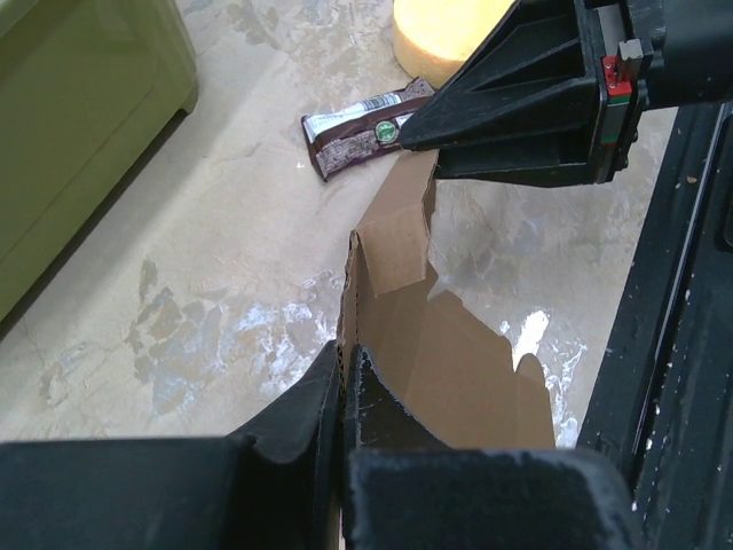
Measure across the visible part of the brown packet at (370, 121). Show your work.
Real size ≈ 4.6 cm
Edges: (363, 100), (382, 155)
Size in pixels = √((382 - 363)² + (155 - 100)²) = 58 px
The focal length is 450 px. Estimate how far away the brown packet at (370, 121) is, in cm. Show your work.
Depth = focal length · real size / size in pixels = 450 · 4.6 / 58 = 35.7 cm
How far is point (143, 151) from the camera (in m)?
0.37
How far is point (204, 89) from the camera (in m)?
0.39
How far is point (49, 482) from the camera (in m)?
0.03
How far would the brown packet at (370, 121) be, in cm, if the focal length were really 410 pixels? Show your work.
Depth = focal length · real size / size in pixels = 410 · 4.6 / 58 = 32.5 cm
